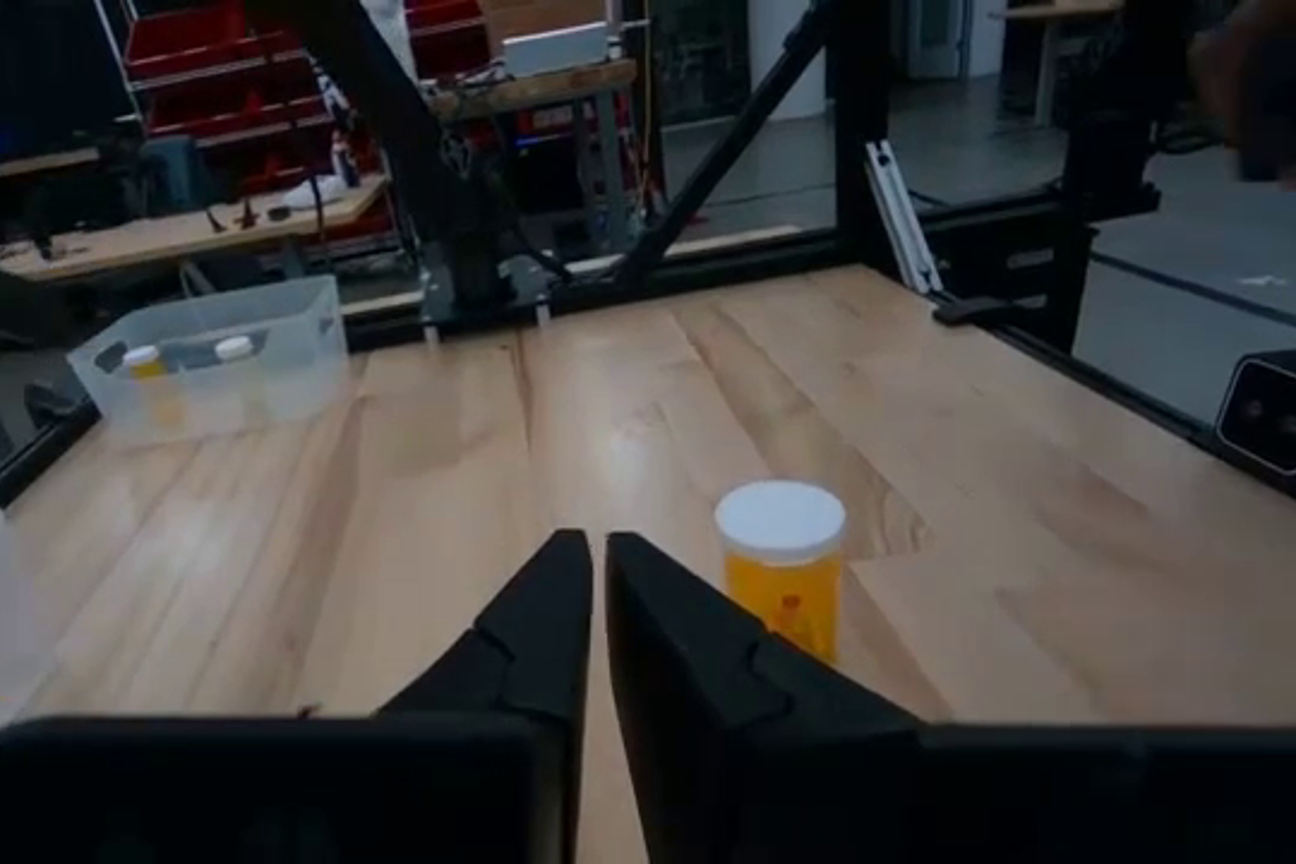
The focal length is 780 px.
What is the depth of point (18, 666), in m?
0.363
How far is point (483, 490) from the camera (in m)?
0.466
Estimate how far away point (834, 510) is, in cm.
28.3
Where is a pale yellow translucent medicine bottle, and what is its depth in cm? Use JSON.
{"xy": [781, 517], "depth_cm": 28.4}
